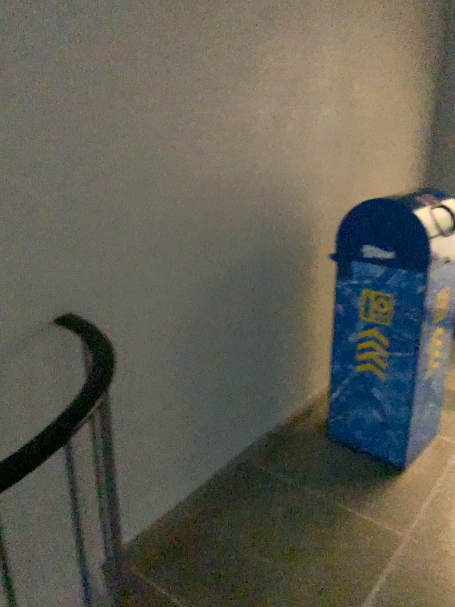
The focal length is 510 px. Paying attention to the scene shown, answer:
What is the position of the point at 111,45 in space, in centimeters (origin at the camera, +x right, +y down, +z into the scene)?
(-28, -61, 124)

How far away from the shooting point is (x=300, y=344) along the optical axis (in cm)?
232

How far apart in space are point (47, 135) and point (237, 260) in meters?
0.83

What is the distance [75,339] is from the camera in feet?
4.36

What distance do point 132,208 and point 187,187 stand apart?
223mm

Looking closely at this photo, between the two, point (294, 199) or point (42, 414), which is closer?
point (42, 414)

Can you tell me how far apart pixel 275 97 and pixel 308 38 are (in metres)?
0.29

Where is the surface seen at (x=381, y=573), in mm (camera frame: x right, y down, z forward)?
(491, 877, 1616)

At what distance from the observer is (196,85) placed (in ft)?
4.88

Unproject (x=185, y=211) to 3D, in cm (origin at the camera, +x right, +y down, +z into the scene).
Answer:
(-13, -26, 156)

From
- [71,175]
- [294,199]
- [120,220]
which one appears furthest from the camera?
[294,199]

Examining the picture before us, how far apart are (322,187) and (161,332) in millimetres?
1030

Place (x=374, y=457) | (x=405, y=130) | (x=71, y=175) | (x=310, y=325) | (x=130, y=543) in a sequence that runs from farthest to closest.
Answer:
(x=405, y=130) → (x=310, y=325) → (x=374, y=457) → (x=130, y=543) → (x=71, y=175)

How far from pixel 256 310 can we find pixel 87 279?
0.82 m

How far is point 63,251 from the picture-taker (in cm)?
125

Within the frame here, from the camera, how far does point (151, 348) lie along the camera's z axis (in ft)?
5.16

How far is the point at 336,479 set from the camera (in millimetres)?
2053

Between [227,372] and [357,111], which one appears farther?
[357,111]

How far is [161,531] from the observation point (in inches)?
69.3

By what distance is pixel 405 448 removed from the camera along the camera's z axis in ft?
6.80

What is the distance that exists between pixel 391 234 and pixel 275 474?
1.05 meters

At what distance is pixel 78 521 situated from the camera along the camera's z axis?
1.46 metres

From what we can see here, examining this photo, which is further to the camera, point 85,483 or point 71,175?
point 85,483
